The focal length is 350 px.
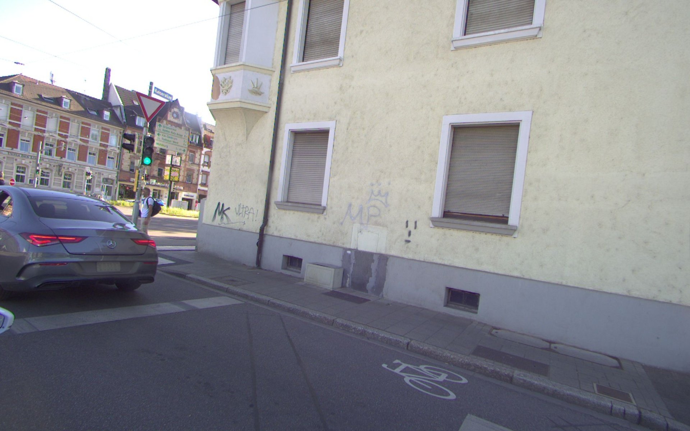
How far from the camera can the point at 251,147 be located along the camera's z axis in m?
9.54

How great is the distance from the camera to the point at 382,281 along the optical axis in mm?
7240

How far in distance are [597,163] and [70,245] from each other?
735cm

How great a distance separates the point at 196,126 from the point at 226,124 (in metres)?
65.4

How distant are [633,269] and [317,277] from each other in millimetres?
5415

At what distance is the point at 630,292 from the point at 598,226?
1013 mm

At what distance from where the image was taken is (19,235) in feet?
13.6

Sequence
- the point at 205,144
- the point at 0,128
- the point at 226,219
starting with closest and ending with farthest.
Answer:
the point at 226,219, the point at 0,128, the point at 205,144

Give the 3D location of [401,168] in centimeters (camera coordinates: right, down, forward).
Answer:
(111, -110, 722)

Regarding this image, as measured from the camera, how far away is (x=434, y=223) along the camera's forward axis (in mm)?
6731

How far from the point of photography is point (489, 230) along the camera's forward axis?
6.21 meters

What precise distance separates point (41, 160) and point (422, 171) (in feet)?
189

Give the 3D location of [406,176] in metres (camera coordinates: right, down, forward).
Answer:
(1.21, -0.95, 7.17)

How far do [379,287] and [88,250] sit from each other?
4906mm

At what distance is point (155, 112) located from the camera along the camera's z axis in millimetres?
10220

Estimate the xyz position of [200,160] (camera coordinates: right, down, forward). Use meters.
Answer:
(-27.32, -11.64, 66.26)

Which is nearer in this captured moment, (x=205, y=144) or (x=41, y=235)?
(x=41, y=235)

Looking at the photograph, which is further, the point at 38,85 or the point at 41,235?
the point at 38,85

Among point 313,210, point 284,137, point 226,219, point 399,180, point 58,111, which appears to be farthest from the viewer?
point 58,111

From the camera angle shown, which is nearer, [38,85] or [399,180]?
[399,180]

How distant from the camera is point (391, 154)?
731 cm

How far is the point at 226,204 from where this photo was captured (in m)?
9.90

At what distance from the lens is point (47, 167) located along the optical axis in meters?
47.0
